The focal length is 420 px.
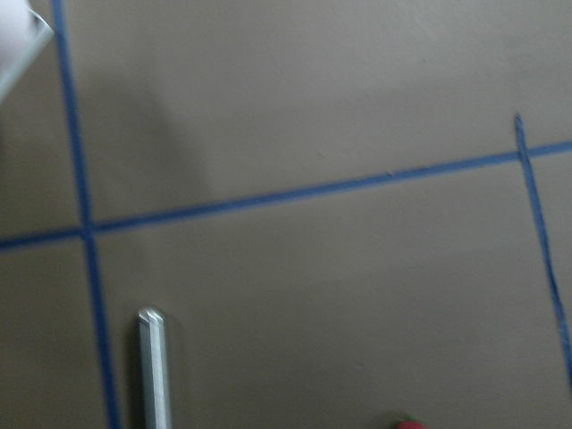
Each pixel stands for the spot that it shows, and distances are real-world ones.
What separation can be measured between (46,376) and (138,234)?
5.24 inches

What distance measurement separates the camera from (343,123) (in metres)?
0.379

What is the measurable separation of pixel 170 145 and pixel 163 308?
139mm

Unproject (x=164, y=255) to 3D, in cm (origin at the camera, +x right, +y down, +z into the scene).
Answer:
(-10.3, 3.2, 35.0)

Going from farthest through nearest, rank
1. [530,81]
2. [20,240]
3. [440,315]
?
[530,81] → [440,315] → [20,240]

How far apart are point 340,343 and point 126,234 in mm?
204

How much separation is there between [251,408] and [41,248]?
218 mm

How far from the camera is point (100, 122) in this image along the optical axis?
13.98 inches

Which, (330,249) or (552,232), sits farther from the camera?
(552,232)

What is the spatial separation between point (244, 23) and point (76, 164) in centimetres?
19.3

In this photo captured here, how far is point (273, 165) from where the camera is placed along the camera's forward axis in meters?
0.368

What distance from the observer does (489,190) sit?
0.389 metres

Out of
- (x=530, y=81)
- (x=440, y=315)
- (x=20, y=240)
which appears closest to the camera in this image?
(x=20, y=240)

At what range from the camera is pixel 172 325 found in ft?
1.133

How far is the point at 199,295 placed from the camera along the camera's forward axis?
35.0cm

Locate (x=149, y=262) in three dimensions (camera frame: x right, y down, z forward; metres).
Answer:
(-0.115, 0.038, 0.349)

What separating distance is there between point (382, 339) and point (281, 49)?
27.5 centimetres

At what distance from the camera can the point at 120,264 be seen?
34.6 centimetres

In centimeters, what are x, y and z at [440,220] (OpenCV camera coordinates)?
(14.1, 0.3, 38.1)

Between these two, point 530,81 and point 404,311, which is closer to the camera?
point 404,311

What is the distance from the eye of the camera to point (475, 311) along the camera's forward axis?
14.80 inches

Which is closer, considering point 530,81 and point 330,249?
point 330,249

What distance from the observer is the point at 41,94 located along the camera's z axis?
1.155ft
